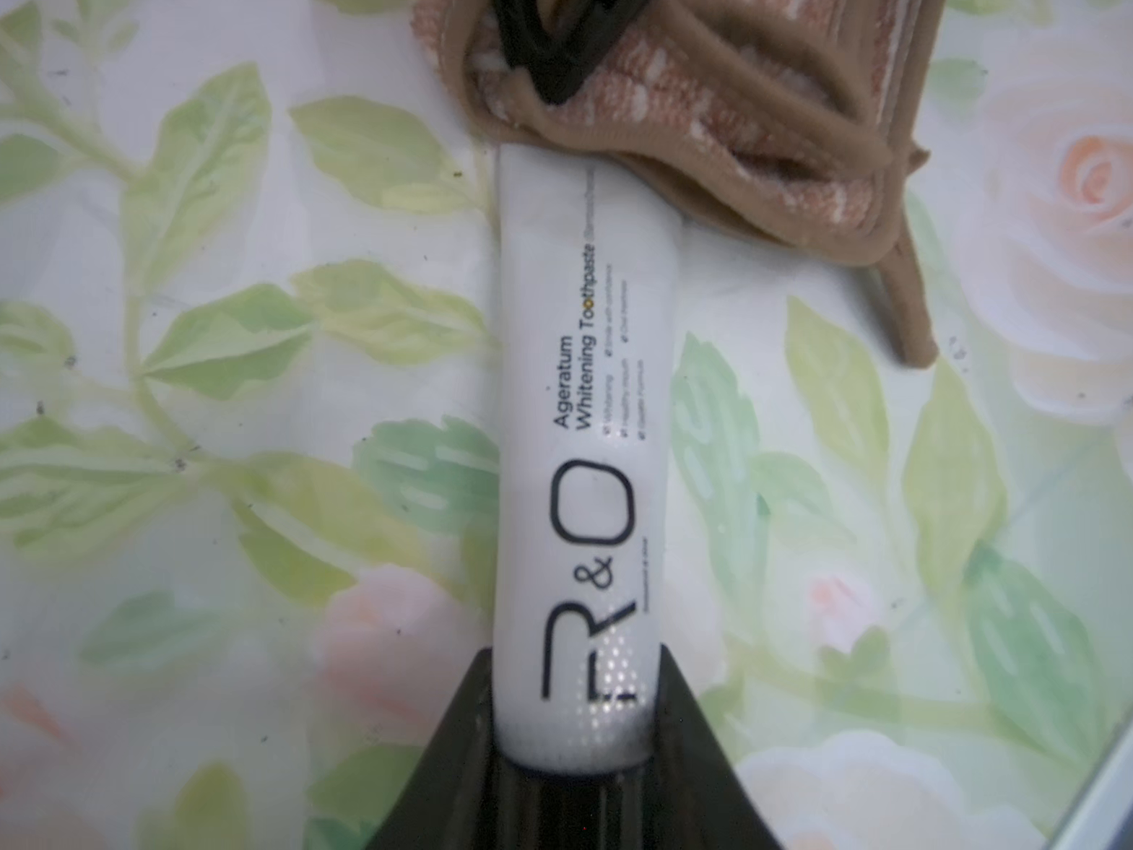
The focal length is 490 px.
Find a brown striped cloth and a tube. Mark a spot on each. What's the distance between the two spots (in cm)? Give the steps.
Brown striped cloth: at (752, 96), depth ≈ 10.6 cm
Tube: at (593, 234), depth ≈ 10.5 cm
Offset in the image plane ≈ 4.5 cm
Depth offset = 10.6 - 10.5 = 0.1 cm
Distance = √(offset in the image plane² + depth offset²) = √(4.5² + 0.1²) = 4.5 cm
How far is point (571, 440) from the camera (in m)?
0.093
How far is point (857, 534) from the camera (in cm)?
11.2
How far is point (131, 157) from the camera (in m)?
0.114
